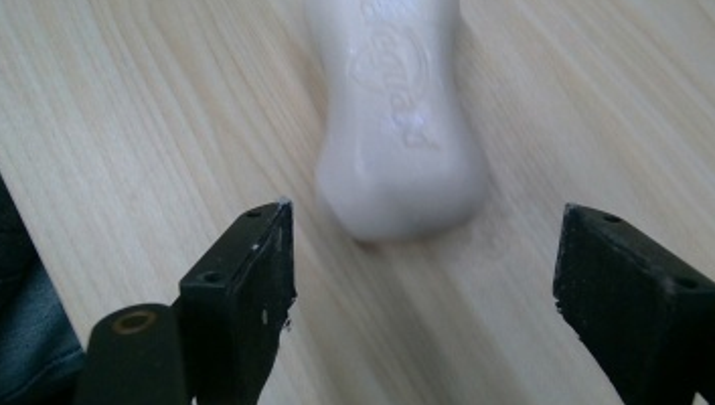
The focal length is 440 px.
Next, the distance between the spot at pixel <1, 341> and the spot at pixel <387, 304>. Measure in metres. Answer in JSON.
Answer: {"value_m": 0.199}
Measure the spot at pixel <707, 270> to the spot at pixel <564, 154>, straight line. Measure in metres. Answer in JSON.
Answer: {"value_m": 0.064}
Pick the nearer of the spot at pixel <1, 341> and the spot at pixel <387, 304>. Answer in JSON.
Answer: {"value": "spot at pixel <387, 304>"}
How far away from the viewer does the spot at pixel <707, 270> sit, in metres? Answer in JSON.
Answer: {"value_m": 0.147}
